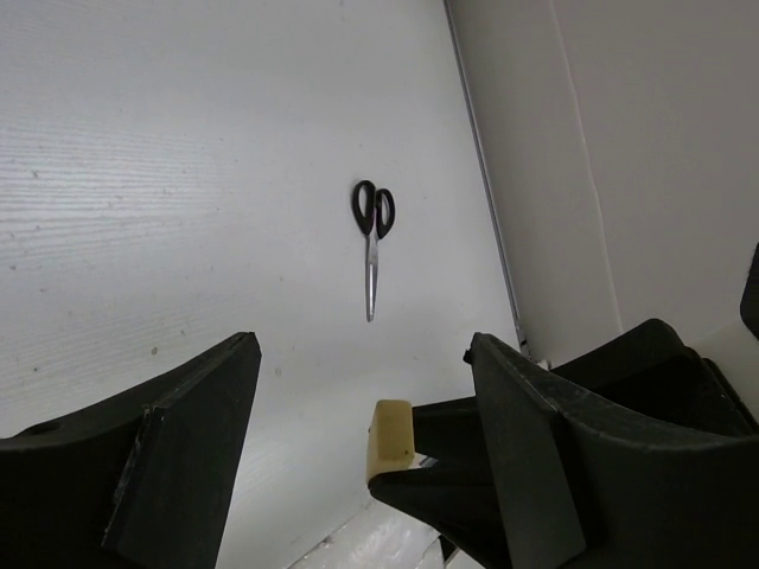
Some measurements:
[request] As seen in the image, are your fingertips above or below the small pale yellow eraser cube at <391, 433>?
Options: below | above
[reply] above
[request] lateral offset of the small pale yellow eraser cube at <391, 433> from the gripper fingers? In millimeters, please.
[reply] Right: 9 millimeters.
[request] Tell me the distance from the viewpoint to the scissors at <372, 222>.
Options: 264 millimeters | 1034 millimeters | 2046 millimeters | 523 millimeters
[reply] 523 millimeters
